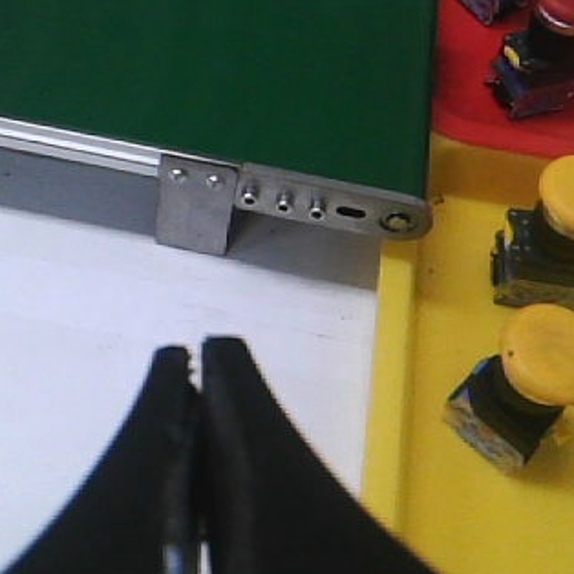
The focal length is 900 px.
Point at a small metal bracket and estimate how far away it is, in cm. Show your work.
Pixel: (194, 189)
Edges: (160, 198), (232, 211)
Apparent span = sqrt((232 - 160)^2 + (211 - 198)^2) = 73 px
True span ≈ 3.2 cm
Distance = focal length * true span / apparent span = 900 * 3.2 / 73 = 39.5 cm
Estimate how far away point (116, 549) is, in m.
0.070
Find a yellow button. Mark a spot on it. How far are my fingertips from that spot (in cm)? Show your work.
Where the fingertips would meet: at (214, 414), depth ≈ 11.7 cm
Yellow button: at (552, 351), depth ≈ 32.1 cm
Ahead = object depth - fingertip depth = 32.1 - 11.7 = 20.4 cm
Right of the fingertips ≈ 12.5 cm
Down from the fingertips ≈ 3.3 cm
Distance = sqrt(ahead^2 + right^2 + down^2) = sqrt(20.4^2 + 12.5^2 + 3.3^2) = 24.2 cm
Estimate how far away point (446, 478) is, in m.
0.369
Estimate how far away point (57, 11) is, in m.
0.414
